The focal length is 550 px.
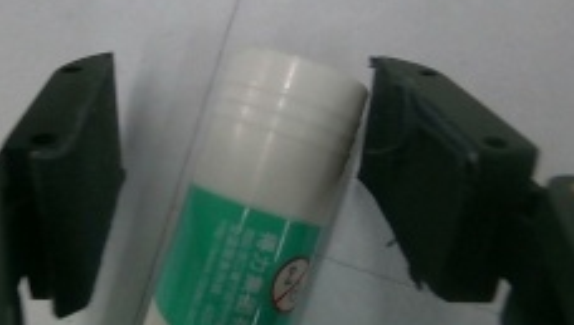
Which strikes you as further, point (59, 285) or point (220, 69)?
point (220, 69)

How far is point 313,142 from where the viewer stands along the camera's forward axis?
92 millimetres

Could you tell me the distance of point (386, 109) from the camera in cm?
9.5

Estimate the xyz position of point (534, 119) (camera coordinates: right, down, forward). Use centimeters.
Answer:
(4.9, -0.9, 11.8)

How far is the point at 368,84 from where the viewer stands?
116 millimetres

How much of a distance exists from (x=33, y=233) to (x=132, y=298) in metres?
0.05

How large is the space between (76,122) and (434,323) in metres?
0.08

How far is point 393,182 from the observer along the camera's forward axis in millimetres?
94

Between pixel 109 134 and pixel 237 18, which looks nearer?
pixel 109 134

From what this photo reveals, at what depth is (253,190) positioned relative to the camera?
8.9 cm

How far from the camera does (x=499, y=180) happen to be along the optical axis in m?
0.08

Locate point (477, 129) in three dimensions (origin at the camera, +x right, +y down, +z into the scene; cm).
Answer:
(2.5, -0.4, 7.9)

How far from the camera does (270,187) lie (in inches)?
3.53

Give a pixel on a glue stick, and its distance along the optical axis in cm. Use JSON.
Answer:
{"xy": [253, 228], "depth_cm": 8.9}

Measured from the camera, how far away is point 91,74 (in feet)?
0.29

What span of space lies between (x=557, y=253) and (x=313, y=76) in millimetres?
43

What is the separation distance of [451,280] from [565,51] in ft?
0.21

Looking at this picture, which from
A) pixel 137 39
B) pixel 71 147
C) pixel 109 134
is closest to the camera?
pixel 71 147
